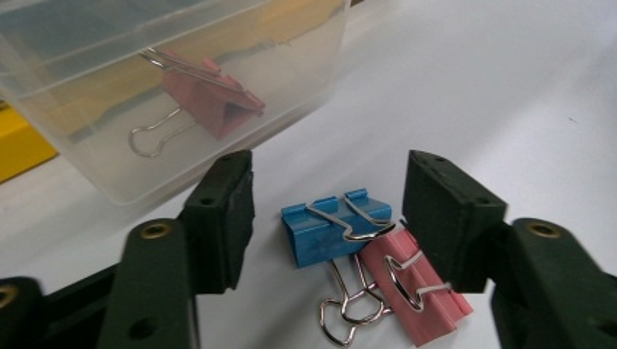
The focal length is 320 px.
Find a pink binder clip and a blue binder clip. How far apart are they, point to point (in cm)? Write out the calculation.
Pink binder clip: pixel (430, 307), depth ~ 11.3 cm
Blue binder clip: pixel (332, 226), depth ~ 12.7 cm
Offset across the image ~ 4.4 cm
Depth offset = 12.7 - 11.3 = 1.4 cm
Total distance = sqrt(offset across the image**2 + depth offset**2) = sqrt(4.4**2 + 1.4**2) = 4.6 cm
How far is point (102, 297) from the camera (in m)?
0.064
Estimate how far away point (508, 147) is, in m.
0.181
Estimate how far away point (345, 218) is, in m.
0.130
